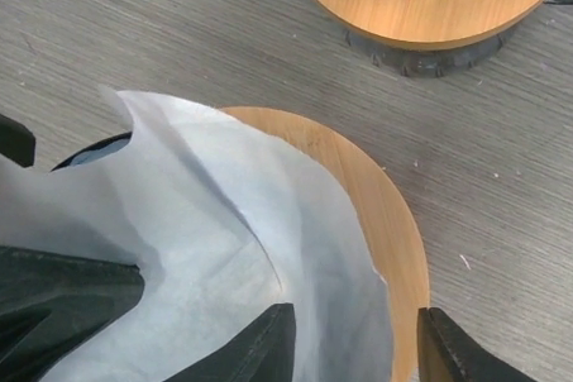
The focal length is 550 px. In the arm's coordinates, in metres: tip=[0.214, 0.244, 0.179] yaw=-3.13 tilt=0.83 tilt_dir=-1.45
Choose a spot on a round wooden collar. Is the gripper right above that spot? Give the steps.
Round wooden collar: at (391, 232)
Spot straight below the gripper: (352, 318)
Offset right in the picture ≈ 0.008 m
Offset up in the picture ≈ 0.023 m
Picture right, in the arm's axes = (cos(yaw), sin(yaw)) = (cos(-3.13), sin(-3.13)) = (-1.000, -0.012)
Picture up, in the arm's axes = (-sin(yaw), cos(yaw)) = (0.012, -1.000)
Move = offset right * picture right + offset up * picture up = 0.008 * (-1.000, -0.012) + 0.023 * (0.012, -1.000) = (-0.008, -0.023) m
Goal = tip + move = (0.214, 0.244) + (-0.008, -0.023) = (0.206, 0.221) m
Length of the move = sqrt((-0.008)^2 + (-0.023)^2) = 0.024 m
Lined up (within 0.02 m)? 0.024 >= 0.02, so no
